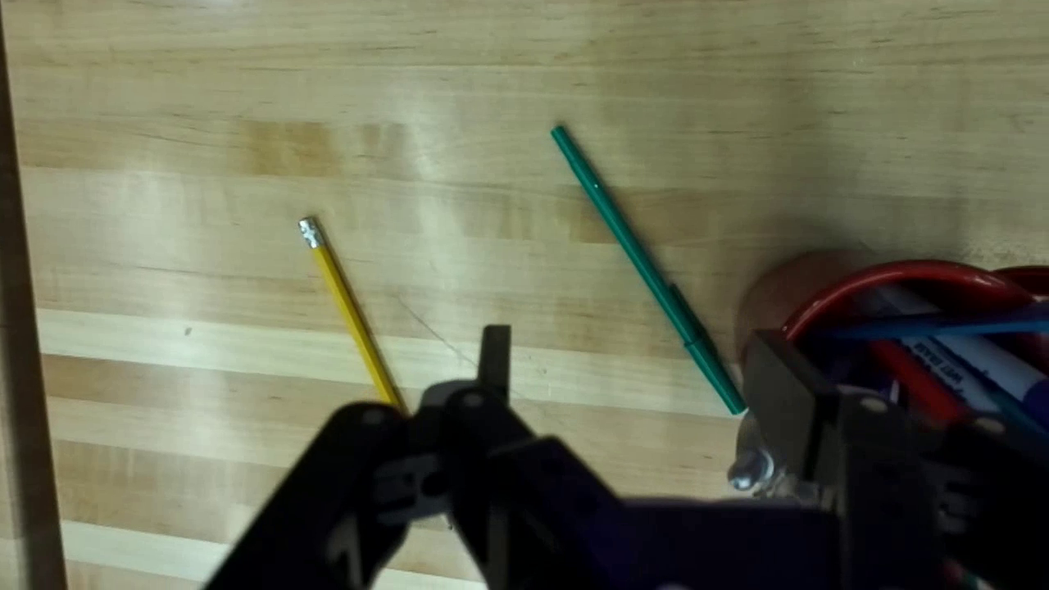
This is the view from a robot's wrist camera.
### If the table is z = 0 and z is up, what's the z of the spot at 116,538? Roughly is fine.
It's 0 inches up.

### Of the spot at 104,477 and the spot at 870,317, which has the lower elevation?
It's the spot at 104,477.

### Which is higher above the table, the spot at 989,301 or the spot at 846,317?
It's the spot at 989,301.

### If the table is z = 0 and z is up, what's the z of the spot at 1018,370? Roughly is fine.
It's 3 inches up.

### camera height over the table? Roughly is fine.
It's 11 inches up.

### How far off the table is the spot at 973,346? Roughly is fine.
It's 3 inches up.

